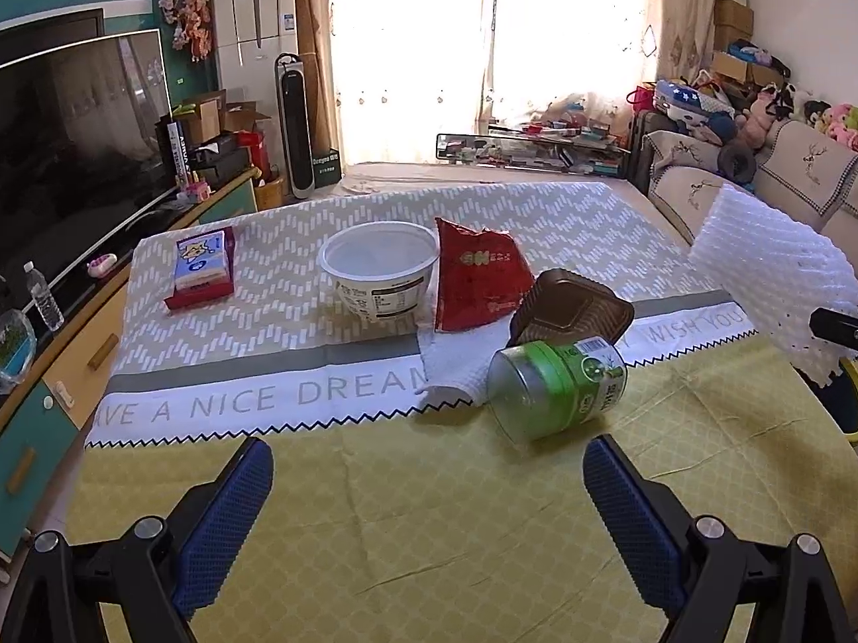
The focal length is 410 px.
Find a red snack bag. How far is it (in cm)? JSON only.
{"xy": [476, 282], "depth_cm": 29.3}
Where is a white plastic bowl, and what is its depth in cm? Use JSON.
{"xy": [377, 279], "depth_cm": 27.6}
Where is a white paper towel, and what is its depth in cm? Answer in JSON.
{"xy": [452, 365], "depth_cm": 27.9}
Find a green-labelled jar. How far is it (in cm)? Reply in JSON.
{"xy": [552, 391], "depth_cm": 20.4}
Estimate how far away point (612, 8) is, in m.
1.870
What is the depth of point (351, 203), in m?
0.444
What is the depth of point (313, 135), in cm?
242.8
